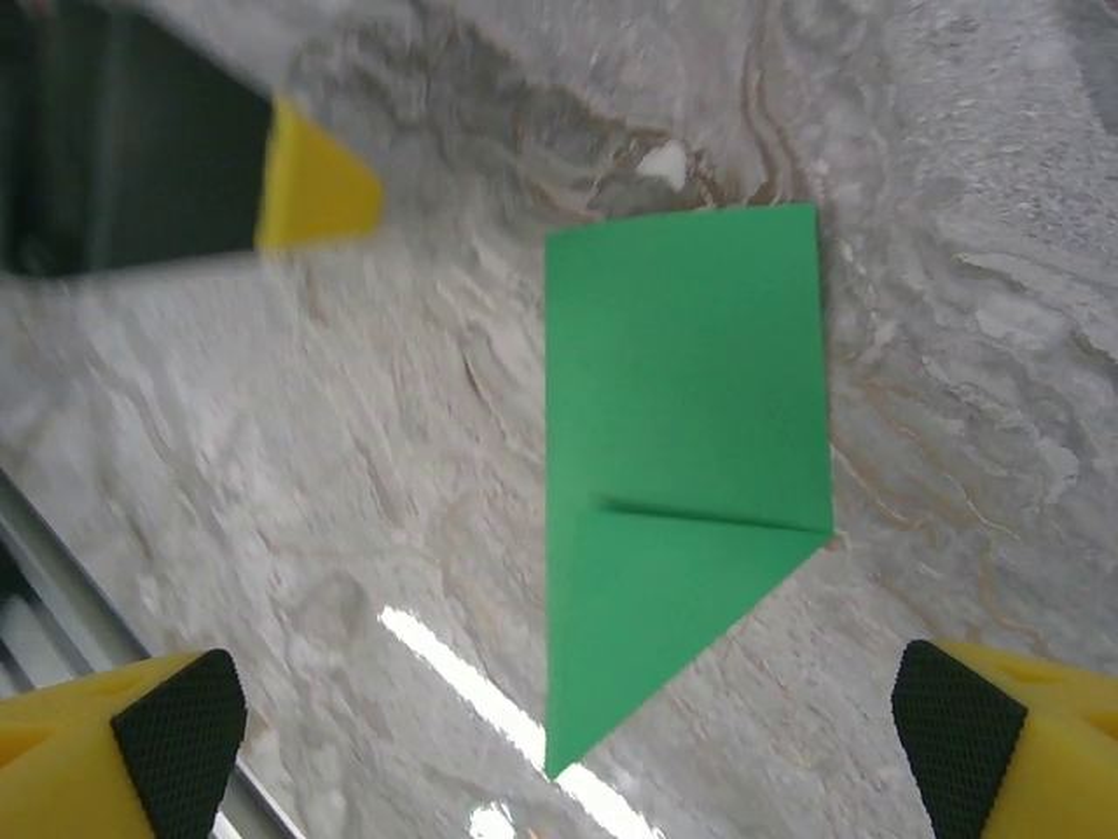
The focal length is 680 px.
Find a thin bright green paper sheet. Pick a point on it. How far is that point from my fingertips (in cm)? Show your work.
Where the fingertips would meet: at (569, 678), depth ~ 9.3 cm
Thin bright green paper sheet: at (689, 458), depth ~ 23.1 cm
Ahead = object depth - fingertip depth = 23.1 - 9.3 = 13.8 cm
Right of the fingertips ~ 4.2 cm
Down from the fingertips ~ -2.2 cm
Straight-line distance = sqrt(ahead**2 + right**2 + down**2) = sqrt(13.8**2 + 4.2**2 + (-2.2)**2) = 14.6 cm
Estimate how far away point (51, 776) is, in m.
0.061
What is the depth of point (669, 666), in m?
0.222
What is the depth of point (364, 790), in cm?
25.1
